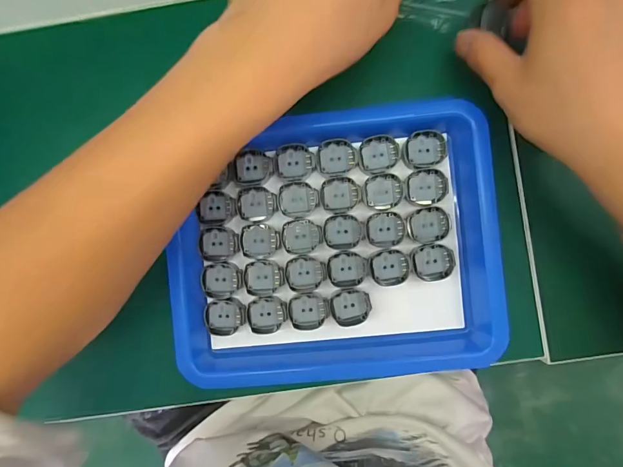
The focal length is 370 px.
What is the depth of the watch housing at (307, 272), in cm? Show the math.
Opposite edges: (285, 274), (324, 274)
Physical span ~ 2.7 cm
Span in the image = 324 - 285 = 39 px
Distance from the camera = focal length * physical span / span in the image = 370 * 2.7 / 39 = 25.6 cm
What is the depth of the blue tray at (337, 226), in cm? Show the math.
Opposite edges: (165, 252), (500, 252)
Physical span ~ 23.6 cm
Span in the image = 500 - 165 = 335 px
Distance from the camera = focal length * physical span / span in the image = 370 * 23.6 / 335 = 26.1 cm
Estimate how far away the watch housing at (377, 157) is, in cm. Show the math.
Opposite edges: (359, 155), (399, 155)
Physical span ~ 2.7 cm
Span in the image = 399 - 359 = 40 px
Distance from the camera = focal length * physical span / span in the image = 370 * 2.7 / 40 = 25.0 cm
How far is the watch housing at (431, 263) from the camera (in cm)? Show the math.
Opposite edges: (412, 262), (455, 262)
Physical span ~ 3.0 cm
Span in the image = 455 - 412 = 43 px
Distance from the camera = focal length * physical span / span in the image = 370 * 3.0 / 43 = 25.8 cm
